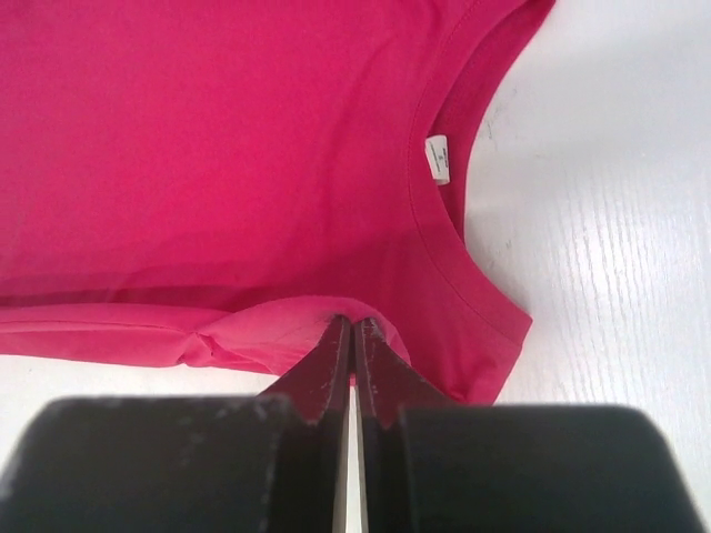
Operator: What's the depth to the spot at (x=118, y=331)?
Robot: Approximately 37.3 centimeters.
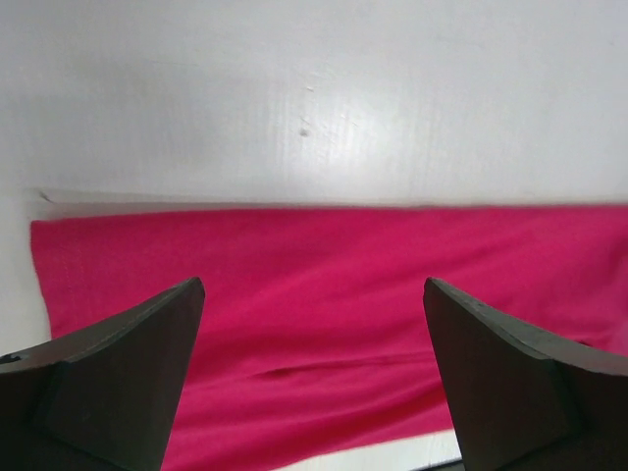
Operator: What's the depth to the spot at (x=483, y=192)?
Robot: Approximately 26.2 centimeters.
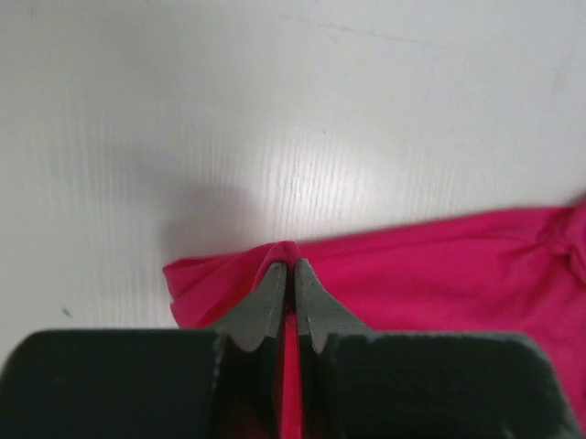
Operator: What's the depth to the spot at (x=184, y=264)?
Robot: Approximately 20.6 centimeters.
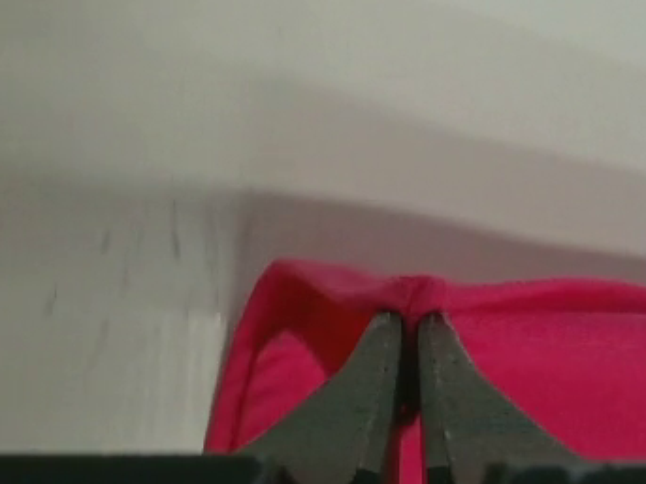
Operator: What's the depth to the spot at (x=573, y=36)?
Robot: Approximately 26.5 centimeters.
